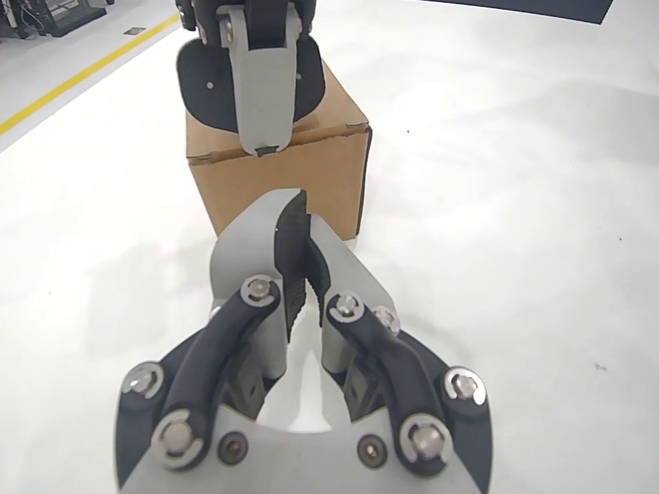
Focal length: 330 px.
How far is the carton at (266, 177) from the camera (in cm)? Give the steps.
Real size ≈ 8.7 cm
Edge pixels: (202, 200), (369, 142)
Apparent size = √((369 - 202)² + (200 - 142)²) = 177 px
Depth = focal length × real size / apparent size = 330 × 8.7 / 177 = 16.2 cm
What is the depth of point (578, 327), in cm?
16.4
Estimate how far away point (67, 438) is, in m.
0.145
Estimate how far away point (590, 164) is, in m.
0.241
